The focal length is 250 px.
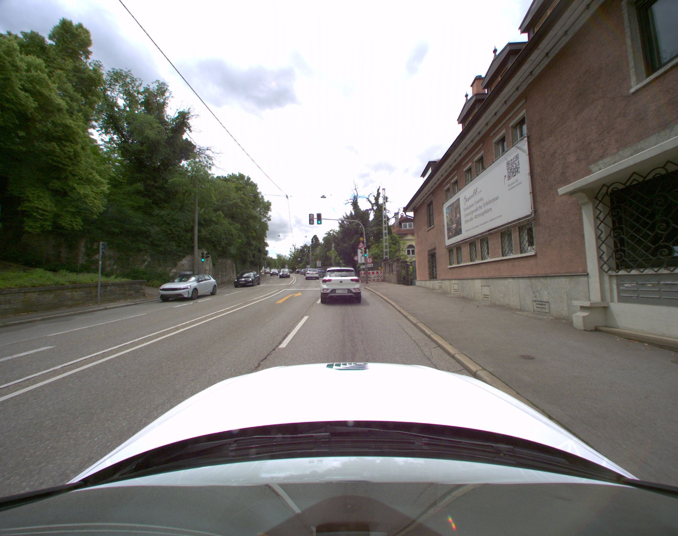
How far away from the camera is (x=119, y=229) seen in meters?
20.8

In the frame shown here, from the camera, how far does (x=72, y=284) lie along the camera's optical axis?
38.1 feet

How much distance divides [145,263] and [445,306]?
22877 mm

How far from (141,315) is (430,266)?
556 inches

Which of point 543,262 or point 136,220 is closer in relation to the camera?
point 543,262

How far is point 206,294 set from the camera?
51.0 feet

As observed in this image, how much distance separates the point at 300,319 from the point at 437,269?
8.92 m

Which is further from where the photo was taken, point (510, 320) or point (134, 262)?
point (134, 262)

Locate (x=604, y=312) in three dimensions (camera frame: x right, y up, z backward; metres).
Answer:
(5.01, -0.87, -4.87)

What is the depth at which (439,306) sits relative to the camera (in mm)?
8795

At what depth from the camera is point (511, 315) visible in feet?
21.8

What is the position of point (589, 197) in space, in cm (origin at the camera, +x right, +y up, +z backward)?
(490, 134, -505)

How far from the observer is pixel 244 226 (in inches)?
1301

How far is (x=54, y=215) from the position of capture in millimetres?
12825

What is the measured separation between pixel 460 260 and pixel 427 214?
4924 millimetres

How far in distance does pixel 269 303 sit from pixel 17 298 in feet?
26.1

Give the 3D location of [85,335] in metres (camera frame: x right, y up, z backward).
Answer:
(-6.85, -1.82, -6.73)

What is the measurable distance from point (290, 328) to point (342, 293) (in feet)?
12.4

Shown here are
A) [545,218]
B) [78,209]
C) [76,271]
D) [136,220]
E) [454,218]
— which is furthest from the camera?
[136,220]

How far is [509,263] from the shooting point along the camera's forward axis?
25.3 ft

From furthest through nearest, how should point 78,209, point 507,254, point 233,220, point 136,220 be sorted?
point 233,220
point 136,220
point 78,209
point 507,254

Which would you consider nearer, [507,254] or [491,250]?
[507,254]

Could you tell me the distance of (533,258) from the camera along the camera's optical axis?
6.69 metres
